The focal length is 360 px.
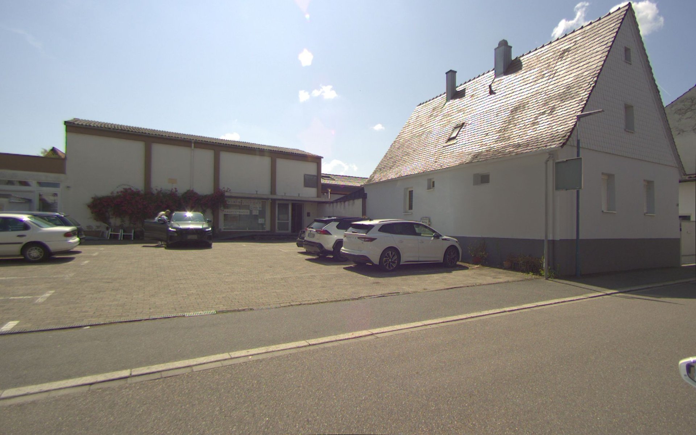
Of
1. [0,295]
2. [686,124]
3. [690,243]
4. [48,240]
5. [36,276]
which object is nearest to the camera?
[0,295]

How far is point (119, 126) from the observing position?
68.9 feet

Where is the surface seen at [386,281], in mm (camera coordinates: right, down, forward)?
(928, 1520, 9231)

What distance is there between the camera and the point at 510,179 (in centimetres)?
1227

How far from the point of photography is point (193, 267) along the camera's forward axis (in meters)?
10.5

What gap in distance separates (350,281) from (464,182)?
7699 mm

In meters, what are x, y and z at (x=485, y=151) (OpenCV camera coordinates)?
(5.17, -2.53, 13.74)

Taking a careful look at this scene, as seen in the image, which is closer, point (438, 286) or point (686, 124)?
point (438, 286)

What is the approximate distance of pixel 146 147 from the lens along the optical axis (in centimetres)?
2134

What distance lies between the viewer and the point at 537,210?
11.5 meters

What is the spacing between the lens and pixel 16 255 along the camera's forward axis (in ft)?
38.1

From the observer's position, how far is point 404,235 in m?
11.7

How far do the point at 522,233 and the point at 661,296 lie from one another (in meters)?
4.40

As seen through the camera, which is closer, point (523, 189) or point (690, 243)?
point (523, 189)

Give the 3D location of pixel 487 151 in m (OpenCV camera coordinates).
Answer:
(5.23, -2.52, 13.63)

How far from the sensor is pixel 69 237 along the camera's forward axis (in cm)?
1158

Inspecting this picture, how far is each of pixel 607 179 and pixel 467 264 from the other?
5791 millimetres

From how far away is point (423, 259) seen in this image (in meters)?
12.2

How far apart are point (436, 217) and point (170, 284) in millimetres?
11203

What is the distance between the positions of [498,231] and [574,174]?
3592mm

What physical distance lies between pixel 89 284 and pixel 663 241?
19708 mm

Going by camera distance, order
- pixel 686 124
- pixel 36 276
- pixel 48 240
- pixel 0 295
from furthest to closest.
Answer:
pixel 686 124, pixel 48 240, pixel 36 276, pixel 0 295

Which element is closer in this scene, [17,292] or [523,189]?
[17,292]
